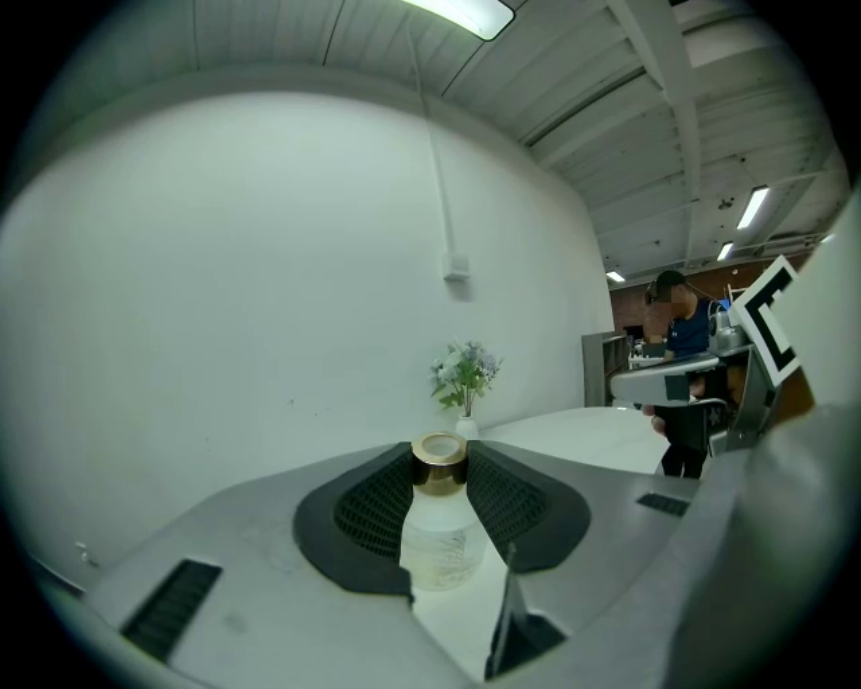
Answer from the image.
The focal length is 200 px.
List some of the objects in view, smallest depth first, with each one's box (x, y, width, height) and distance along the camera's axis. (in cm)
- white flower vase: [455, 416, 24, 24]; 49.0 cm
- flower bouquet: [432, 340, 70, 79]; 49.8 cm
- grey shelf: [581, 331, 49, 75]; 110.1 cm

